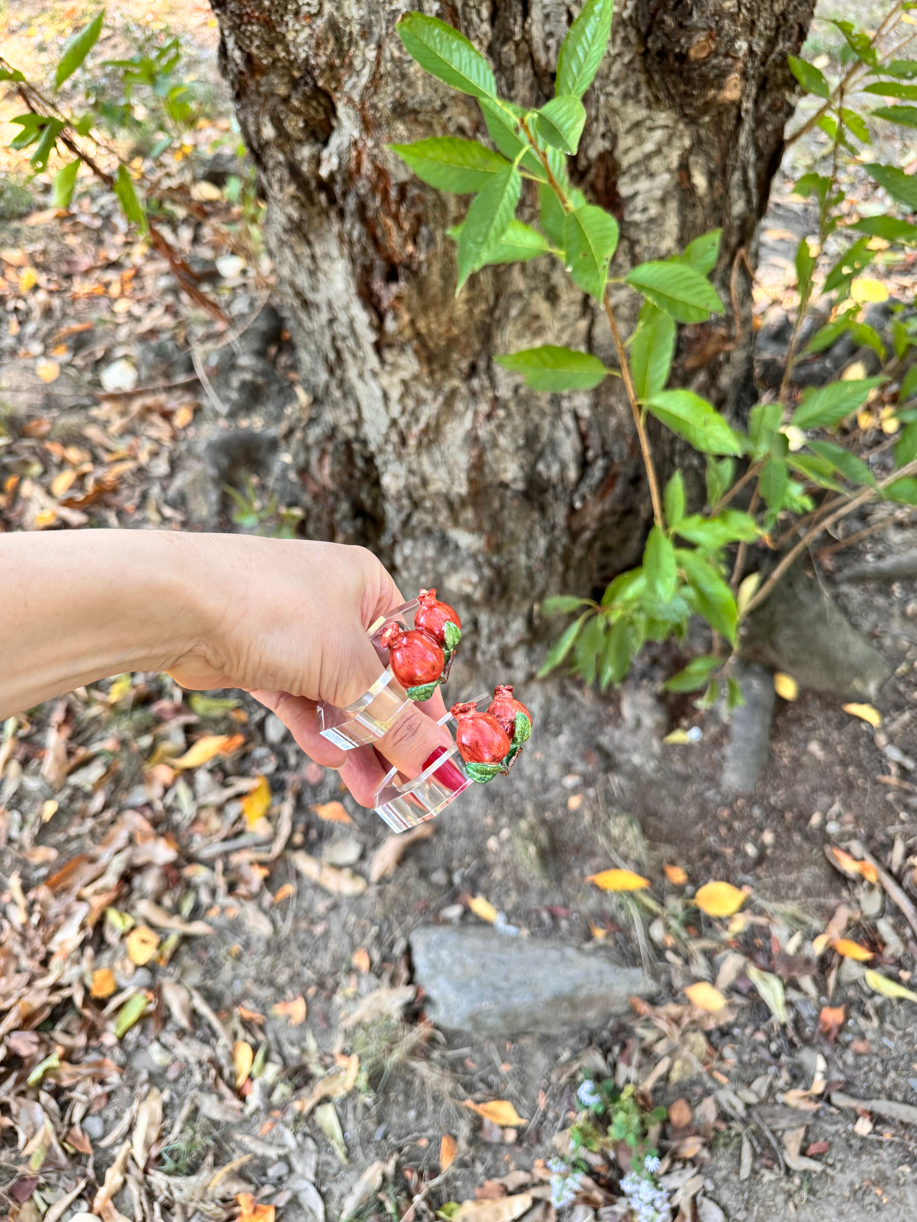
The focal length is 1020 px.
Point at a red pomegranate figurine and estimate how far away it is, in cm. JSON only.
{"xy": [481, 742], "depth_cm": 36.0}
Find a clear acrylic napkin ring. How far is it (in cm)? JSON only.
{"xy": [372, 700], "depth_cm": 36.8}
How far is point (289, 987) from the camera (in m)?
0.544
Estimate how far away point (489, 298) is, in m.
0.470
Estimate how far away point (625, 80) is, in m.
0.424
